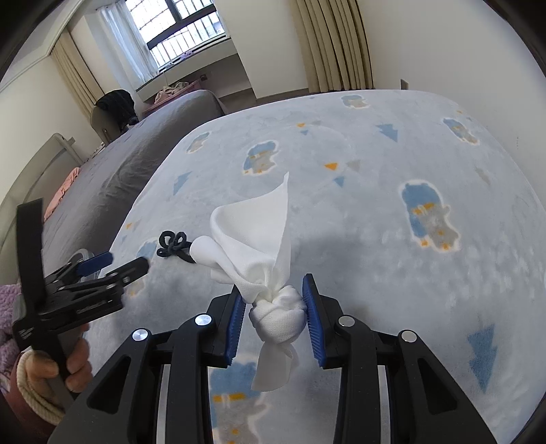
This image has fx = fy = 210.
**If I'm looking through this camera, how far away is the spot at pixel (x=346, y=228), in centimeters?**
About 18.3 cm.

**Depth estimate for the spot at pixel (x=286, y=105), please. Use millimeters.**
401 mm.

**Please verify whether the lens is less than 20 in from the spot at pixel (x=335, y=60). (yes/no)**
no

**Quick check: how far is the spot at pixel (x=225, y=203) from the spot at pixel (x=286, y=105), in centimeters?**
roughly 29.8 cm

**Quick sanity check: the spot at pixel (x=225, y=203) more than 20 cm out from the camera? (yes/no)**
yes

